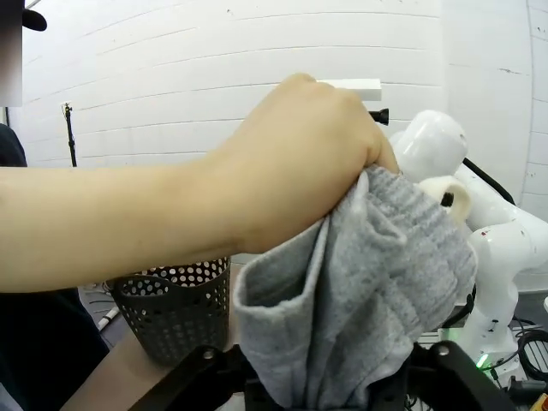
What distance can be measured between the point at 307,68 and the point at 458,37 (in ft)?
2.945

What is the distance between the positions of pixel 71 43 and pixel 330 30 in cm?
189.5

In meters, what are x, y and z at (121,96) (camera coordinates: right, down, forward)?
(-1.030, -0.767, 1.830)

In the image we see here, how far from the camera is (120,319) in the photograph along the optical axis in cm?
177.7

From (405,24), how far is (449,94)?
1.499ft

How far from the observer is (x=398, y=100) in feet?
5.019

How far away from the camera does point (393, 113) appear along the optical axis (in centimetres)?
155.9

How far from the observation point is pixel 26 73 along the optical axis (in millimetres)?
1925

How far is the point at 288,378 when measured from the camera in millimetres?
86

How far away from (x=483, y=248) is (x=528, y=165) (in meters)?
1.561

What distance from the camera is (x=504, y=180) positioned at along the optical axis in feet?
4.982

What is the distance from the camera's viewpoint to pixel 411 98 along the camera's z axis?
4.953 ft

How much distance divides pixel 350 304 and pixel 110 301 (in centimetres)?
230.7

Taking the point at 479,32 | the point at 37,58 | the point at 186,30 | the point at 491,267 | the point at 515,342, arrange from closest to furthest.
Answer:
the point at 491,267, the point at 515,342, the point at 479,32, the point at 186,30, the point at 37,58

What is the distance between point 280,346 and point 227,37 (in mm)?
1845

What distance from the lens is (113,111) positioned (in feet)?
6.163

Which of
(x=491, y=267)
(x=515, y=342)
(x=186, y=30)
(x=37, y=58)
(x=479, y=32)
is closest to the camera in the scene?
(x=491, y=267)

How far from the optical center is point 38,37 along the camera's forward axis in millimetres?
1772

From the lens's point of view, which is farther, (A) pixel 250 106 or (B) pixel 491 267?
(A) pixel 250 106

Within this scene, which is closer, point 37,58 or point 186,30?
point 186,30

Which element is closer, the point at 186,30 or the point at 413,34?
the point at 413,34

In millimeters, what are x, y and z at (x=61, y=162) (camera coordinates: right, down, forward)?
(-1754, -391, 2126)

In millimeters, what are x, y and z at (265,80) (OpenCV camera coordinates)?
(-40, -721, 1637)
